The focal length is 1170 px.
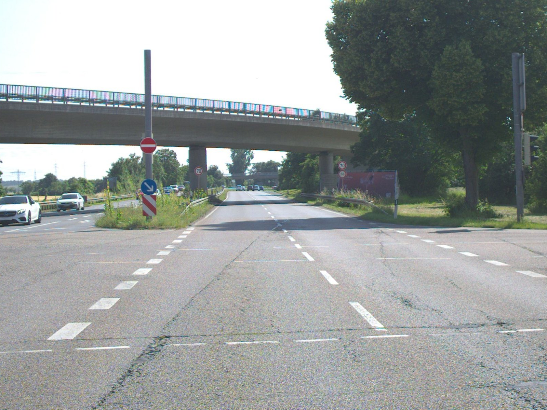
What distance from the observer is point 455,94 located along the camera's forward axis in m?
50.3

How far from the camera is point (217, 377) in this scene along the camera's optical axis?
9333mm

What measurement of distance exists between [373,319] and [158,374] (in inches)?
174

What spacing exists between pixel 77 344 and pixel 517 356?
4.15 m

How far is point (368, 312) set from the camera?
14172mm

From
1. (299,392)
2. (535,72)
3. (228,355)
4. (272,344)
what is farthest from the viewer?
(535,72)

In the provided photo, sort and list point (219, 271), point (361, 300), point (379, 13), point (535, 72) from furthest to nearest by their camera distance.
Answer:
point (379, 13)
point (535, 72)
point (219, 271)
point (361, 300)

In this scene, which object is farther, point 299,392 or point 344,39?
point 344,39

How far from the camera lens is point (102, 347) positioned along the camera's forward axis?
11041 millimetres

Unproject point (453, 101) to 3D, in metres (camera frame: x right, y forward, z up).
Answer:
(7.70, 50.26, 4.42)

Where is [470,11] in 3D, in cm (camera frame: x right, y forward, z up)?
(900, 5343, 874)

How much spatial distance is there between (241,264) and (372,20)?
30.8m

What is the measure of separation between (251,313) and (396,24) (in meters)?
39.7

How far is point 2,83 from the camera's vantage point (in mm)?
68943

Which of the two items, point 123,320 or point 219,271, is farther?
point 219,271

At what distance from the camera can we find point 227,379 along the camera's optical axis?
9.29 meters

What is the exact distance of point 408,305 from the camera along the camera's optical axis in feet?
49.4

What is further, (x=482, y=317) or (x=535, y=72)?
(x=535, y=72)

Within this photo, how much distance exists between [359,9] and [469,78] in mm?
6727

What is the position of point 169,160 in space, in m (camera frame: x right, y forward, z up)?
(-3.80, 42.57, 1.62)

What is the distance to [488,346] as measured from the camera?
11.2 metres

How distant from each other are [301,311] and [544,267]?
8717mm

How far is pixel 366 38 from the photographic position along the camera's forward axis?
171 feet
